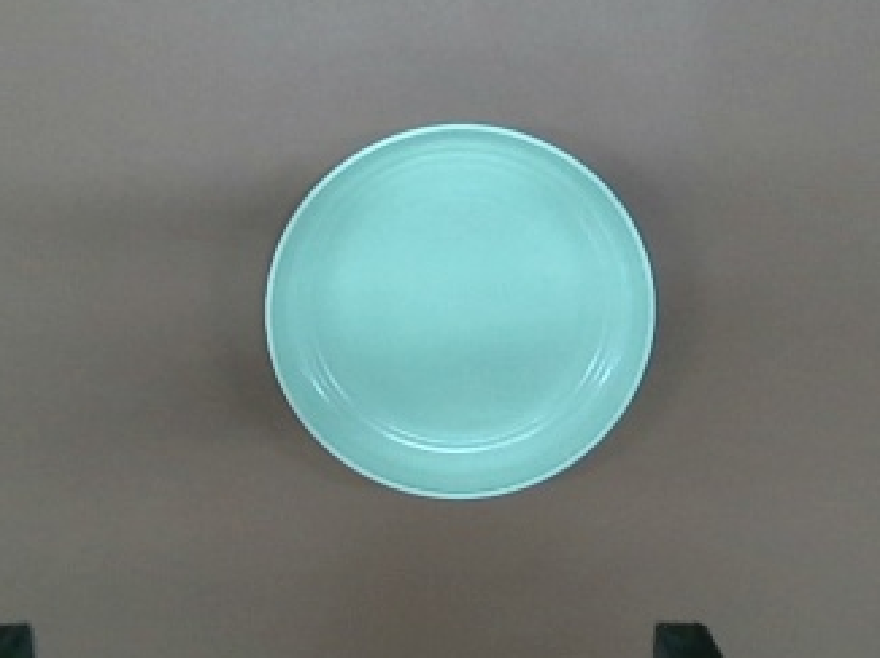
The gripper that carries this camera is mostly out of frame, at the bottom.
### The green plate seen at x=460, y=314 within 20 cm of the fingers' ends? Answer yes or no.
no

